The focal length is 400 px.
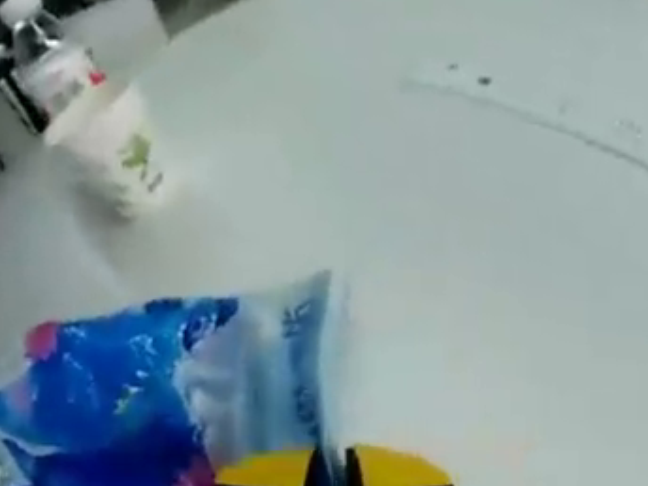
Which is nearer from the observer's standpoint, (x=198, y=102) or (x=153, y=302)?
(x=153, y=302)

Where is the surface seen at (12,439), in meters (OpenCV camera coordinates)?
(-0.136, 0.084, 0.117)

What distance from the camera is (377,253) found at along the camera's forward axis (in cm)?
18.9

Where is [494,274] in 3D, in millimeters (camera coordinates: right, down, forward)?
(76, 14, 167)

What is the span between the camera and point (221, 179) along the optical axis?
256mm

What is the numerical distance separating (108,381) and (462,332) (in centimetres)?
14.8

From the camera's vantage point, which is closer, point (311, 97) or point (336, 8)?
point (311, 97)

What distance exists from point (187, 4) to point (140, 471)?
4736 millimetres

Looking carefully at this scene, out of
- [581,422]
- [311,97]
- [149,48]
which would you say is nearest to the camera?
[581,422]

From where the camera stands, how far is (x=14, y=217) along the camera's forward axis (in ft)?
1.05

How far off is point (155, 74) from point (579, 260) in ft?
1.63

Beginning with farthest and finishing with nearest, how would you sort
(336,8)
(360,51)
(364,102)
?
1. (336,8)
2. (360,51)
3. (364,102)

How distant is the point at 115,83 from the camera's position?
0.23m

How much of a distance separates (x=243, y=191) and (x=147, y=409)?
0.15 m

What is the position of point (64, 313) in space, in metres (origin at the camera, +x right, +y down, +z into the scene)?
(-0.165, 0.043, 0.212)

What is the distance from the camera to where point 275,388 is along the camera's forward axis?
13.5cm

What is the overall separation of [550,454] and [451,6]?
0.46 meters

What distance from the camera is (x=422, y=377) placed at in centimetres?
14.5

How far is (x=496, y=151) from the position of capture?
0.22 metres

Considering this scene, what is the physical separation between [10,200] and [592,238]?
0.53 meters

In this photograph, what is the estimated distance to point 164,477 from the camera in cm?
11.8

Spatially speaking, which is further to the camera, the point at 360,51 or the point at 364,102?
the point at 360,51

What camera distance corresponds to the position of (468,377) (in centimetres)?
14.1
